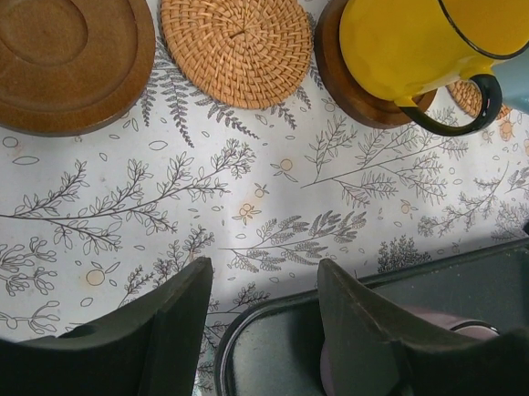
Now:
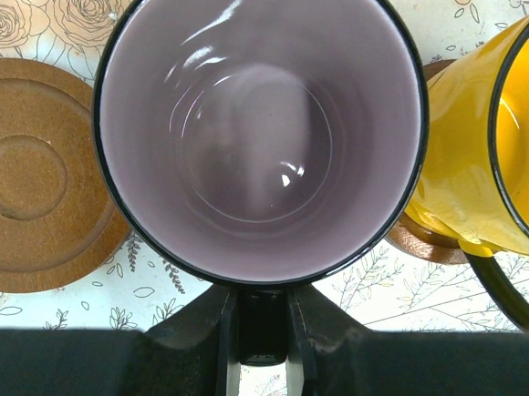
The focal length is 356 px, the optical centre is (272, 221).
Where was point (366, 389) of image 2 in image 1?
on the gripper
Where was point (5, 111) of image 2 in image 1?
out of view
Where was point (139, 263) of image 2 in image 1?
[152, 119]
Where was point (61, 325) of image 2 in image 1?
[80, 176]
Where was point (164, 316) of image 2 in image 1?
[177, 167]
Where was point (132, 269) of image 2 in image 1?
[146, 124]
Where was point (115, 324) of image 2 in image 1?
[132, 174]
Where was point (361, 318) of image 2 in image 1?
[333, 171]
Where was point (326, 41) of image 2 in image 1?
out of view
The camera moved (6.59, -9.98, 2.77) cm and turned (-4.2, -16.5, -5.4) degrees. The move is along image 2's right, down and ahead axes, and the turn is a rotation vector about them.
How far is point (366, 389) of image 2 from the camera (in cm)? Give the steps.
Same point in image 1: it moves with the camera, so can't triangulate
Depth by eye: about 3.1 cm
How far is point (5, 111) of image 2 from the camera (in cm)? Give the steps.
Same point in image 1: out of view, so can't triangulate
Depth by eye: about 16.3 cm
